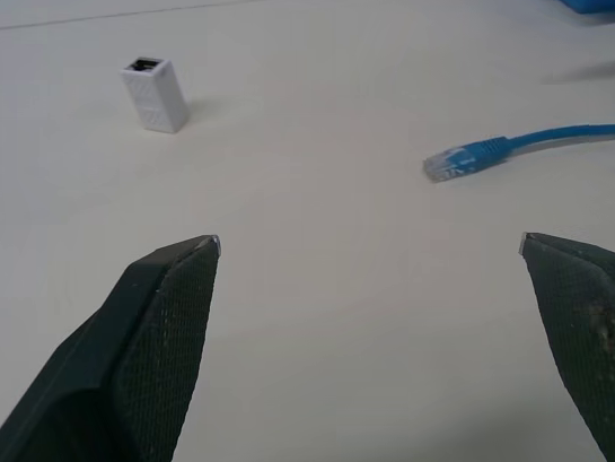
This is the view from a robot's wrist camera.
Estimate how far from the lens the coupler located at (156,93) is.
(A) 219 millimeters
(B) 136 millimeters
A

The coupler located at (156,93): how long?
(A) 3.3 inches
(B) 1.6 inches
B

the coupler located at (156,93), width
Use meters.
0.024 meters

